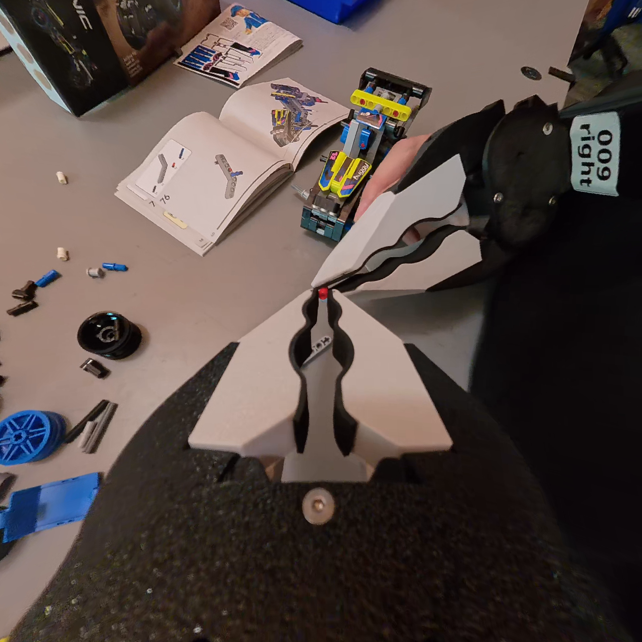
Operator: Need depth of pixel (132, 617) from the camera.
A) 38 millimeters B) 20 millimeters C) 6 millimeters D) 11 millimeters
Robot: A) 38 millimeters
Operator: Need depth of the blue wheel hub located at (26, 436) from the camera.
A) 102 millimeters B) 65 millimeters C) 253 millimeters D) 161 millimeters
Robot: D) 161 millimeters
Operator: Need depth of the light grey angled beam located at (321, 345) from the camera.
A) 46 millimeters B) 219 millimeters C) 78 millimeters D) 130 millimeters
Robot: B) 219 millimeters
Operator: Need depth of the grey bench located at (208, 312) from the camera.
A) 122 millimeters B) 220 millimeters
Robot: B) 220 millimeters
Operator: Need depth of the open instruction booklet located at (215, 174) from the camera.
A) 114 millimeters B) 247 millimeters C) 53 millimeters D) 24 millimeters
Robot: B) 247 millimeters
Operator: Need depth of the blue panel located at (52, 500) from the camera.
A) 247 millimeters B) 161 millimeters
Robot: B) 161 millimeters
